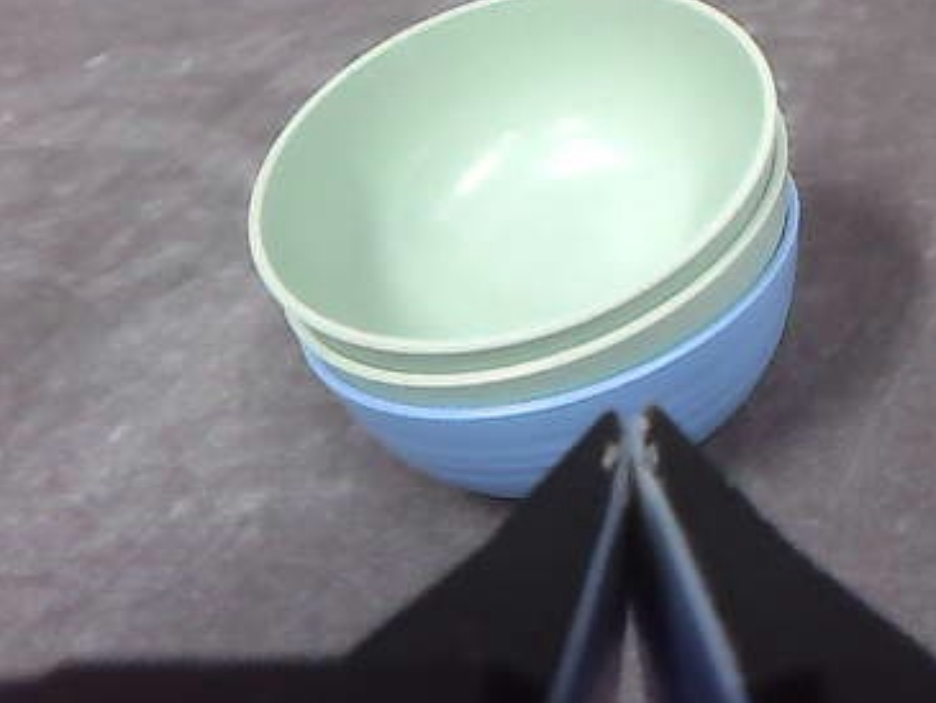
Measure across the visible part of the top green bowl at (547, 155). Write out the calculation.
Real size ≈ 12.8 cm
Opposite edges: (262, 279), (767, 71)
Size in the image = √((767 - 262)² + (279 - 71)²) = 546 px
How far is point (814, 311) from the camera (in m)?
0.35
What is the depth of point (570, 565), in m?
0.09
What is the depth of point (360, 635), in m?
0.28
